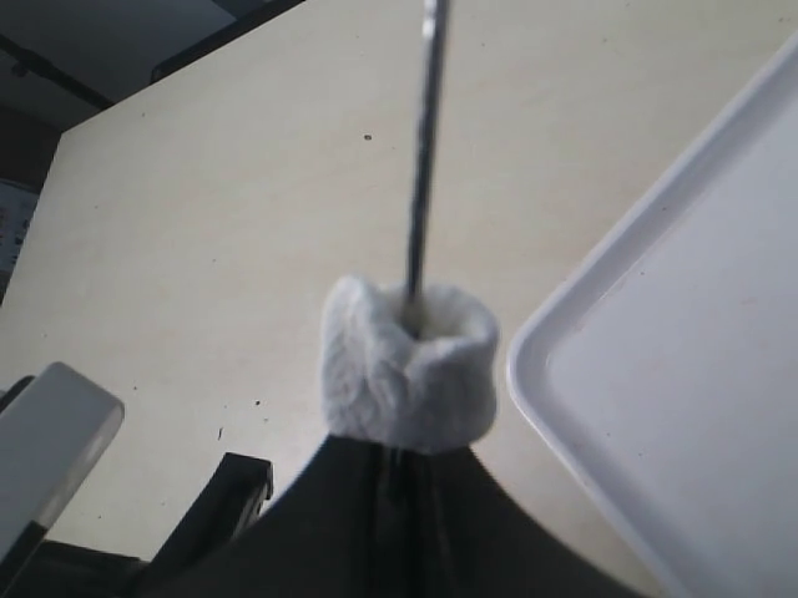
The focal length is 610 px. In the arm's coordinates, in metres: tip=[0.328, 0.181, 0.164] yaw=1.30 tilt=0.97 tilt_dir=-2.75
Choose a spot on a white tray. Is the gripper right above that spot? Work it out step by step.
White tray: at (652, 373)
Where the gripper would land: (687, 474)
Gap right in the image ~ -0.008 m
Gap up in the image ~ 0.041 m
Image right, in the arm's axes = (cos(yaw), sin(yaw)) = (cos(1.30), sin(1.30)) = (0.267, 0.964)
Image up, in the arm's axes = (-sin(yaw), cos(yaw)) = (-0.964, 0.267)
Move = gap right * image right + gap up * image up = -0.008 * (0.267, 0.964) + 0.041 * (-0.964, 0.267) = (-0.042, 0.003) m
New position = tip + move = (0.328, 0.181) + (-0.042, 0.003) = (0.286, 0.184) m
Length of the move = sqrt((-0.042)**2 + 0.003**2) = 0.042 m
Lined up (within 0.02 m)? 0.042 >= 0.02, so no
